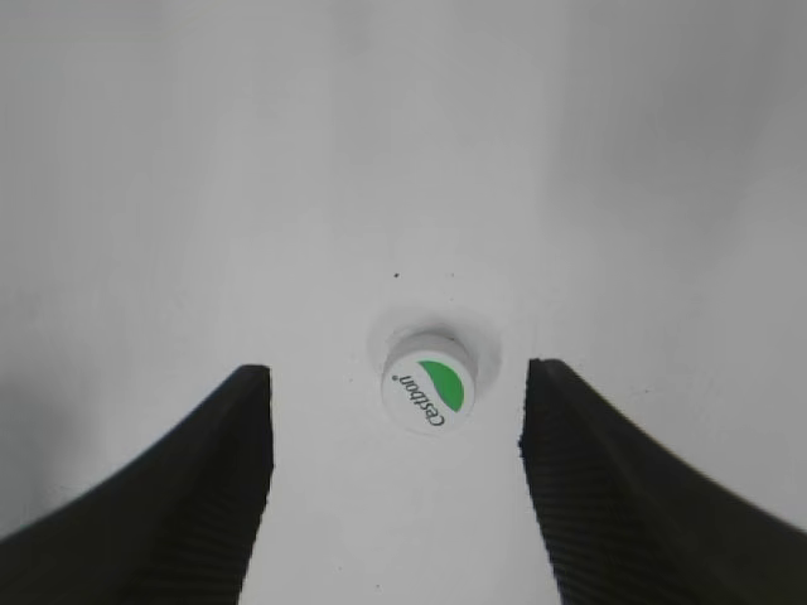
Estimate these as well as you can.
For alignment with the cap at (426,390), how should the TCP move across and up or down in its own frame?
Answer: right 10 mm; down 44 mm
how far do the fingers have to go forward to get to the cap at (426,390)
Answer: approx. 69 mm
